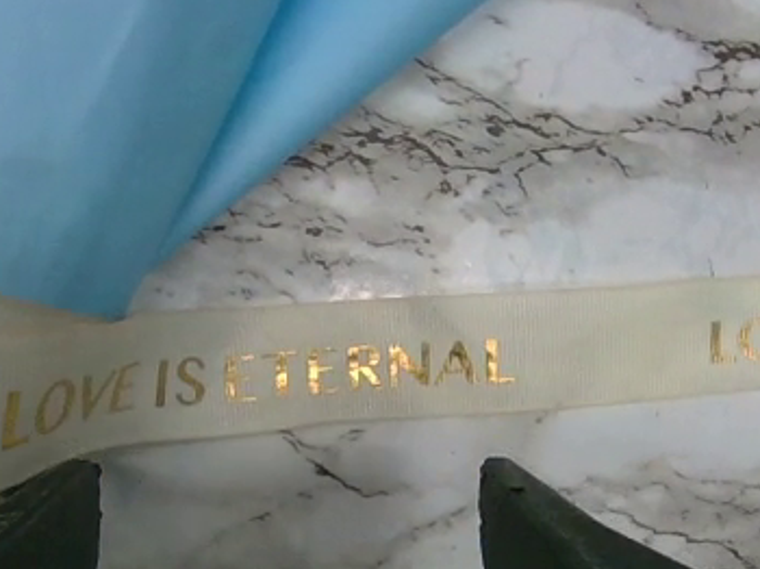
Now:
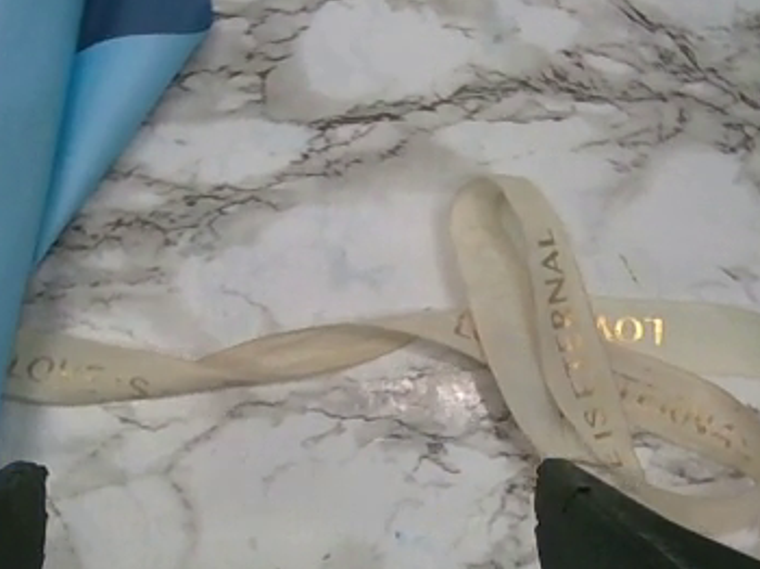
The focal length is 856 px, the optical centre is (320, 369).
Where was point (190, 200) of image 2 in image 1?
[494, 125]
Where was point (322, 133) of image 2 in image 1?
[720, 64]
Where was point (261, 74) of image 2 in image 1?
out of view
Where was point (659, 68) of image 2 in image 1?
out of view
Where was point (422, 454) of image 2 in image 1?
out of view
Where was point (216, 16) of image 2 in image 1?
out of view
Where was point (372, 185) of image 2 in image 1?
out of view
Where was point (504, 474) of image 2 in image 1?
out of view
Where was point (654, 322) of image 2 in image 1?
out of view
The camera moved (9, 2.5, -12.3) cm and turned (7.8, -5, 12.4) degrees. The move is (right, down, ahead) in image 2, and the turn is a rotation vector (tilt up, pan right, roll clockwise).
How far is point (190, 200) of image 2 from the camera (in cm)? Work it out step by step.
Same point in image 1: (494, 125)
Lens distortion: small
Without the rotation = (494, 125) rotated by (-7.8, 5, -12.4) degrees = (522, 204)
Disparity in x = 522 - 190 = 332 px
Pixels from centre = 522 - 320 = 202 px
Depth = (focal length × move right - pixels from centre × move ahead) / disparity = (856 × 9 - 202 × (-12.3)) / 332 = (7704 - (-2484.6)) / 332 = 10188.6 / 332 = 30.7 cm
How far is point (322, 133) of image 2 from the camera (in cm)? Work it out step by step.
Same point in image 1: (720, 64)
Lens distortion: small
Without the rotation = (720, 64) rotated by (-7.8, 5, -12.4) degrees = (730, 94)
Disparity in x = 730 - 322 = 408 px
Pixels from centre = 730 - 320 = 410 px
Depth = (focal length × move right - pixels from centre × move ahead) / disparity = (856 × 9 - 410 × (-12.3)) / 408 = (7704 - (-5043)) / 408 = 12747 / 408 = 31.2 cm
